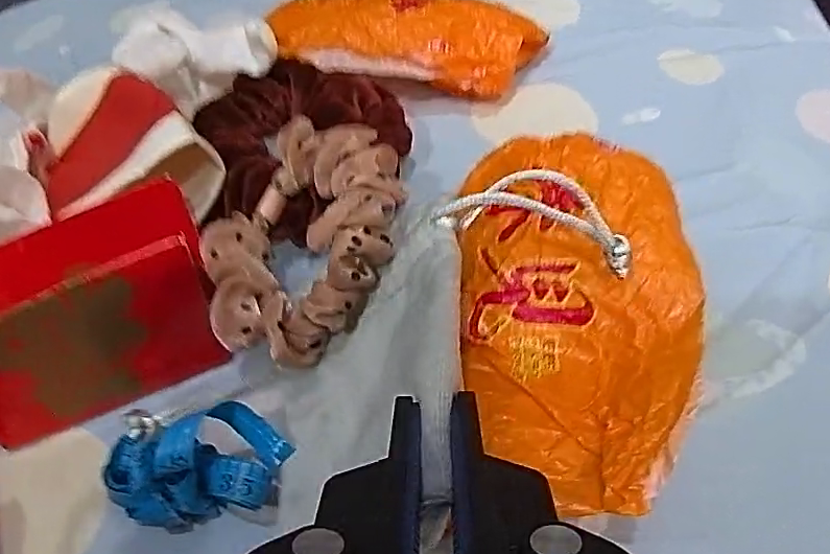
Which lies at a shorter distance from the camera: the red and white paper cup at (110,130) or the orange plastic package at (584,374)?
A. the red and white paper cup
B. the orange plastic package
B. the orange plastic package
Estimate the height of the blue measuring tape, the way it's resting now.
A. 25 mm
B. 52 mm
A. 25 mm
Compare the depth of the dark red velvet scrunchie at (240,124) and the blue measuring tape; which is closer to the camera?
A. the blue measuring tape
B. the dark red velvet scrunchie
A. the blue measuring tape
